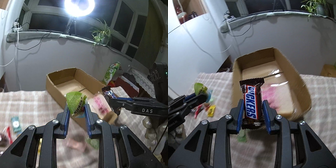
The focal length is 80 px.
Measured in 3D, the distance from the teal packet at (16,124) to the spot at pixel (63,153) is 14.4 centimetres.
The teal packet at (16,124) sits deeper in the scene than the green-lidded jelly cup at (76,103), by 2.2 centimetres.
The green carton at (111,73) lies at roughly 92.6 centimetres from the camera.
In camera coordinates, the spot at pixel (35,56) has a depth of 50.6 centimetres.
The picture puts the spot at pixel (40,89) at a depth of 69.7 centimetres.
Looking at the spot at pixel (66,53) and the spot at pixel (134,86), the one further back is the spot at pixel (134,86).
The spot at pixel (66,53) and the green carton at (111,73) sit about 57.9 centimetres from each other.
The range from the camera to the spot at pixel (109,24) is 130.7 centimetres.
